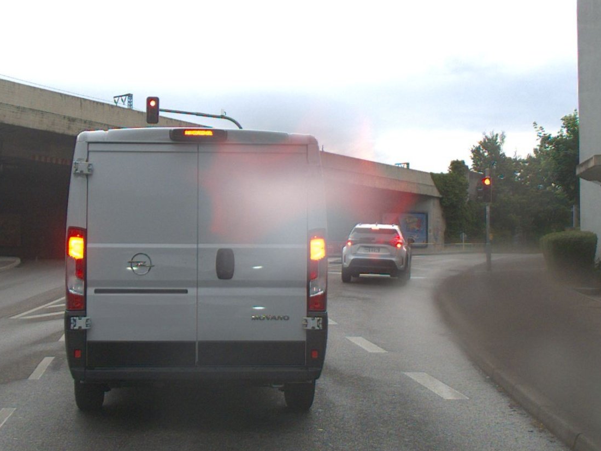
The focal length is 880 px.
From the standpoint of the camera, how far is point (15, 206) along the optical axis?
2820 inches

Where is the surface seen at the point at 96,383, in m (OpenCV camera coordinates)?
(-1.51, 1.12, 6.46)

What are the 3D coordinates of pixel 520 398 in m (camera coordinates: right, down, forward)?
(1.99, 1.49, 8.23)

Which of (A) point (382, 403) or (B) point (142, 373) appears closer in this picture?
(B) point (142, 373)

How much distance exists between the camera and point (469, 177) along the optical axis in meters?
78.5

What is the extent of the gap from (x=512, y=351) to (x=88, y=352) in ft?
18.6

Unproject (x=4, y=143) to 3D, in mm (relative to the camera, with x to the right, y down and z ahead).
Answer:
(-13519, -3569, 39332)

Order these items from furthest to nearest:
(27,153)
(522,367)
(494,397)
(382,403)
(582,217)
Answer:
(27,153)
(582,217)
(522,367)
(494,397)
(382,403)

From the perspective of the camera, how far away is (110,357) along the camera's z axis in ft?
21.3

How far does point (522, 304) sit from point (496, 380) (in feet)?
23.5

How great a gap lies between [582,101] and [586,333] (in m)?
17.0

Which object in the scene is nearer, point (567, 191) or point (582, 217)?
point (582, 217)

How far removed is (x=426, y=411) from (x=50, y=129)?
33.7m

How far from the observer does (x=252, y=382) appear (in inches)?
292

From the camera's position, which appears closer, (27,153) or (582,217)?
(582,217)

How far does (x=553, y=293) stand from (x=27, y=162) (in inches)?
1179

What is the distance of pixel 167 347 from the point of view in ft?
21.4

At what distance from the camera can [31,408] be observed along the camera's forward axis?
7365 millimetres

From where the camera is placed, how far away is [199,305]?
21.7 ft

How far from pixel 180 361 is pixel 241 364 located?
1.57 ft

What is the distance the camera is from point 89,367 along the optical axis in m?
6.38

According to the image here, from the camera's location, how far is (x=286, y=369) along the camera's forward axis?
664 cm

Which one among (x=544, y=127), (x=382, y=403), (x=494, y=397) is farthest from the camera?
(x=544, y=127)
